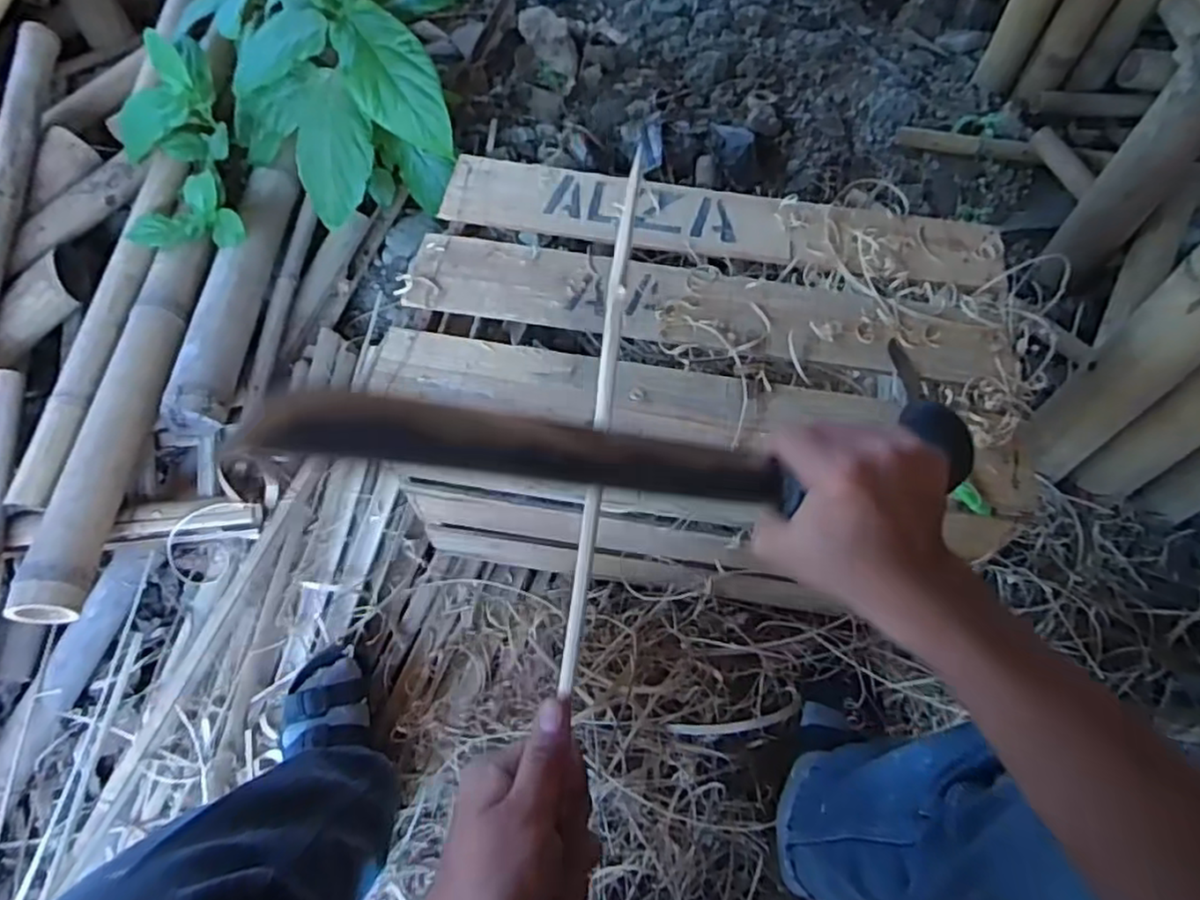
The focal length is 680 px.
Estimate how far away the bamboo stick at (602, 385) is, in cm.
35.1
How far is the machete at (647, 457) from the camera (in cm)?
35.2
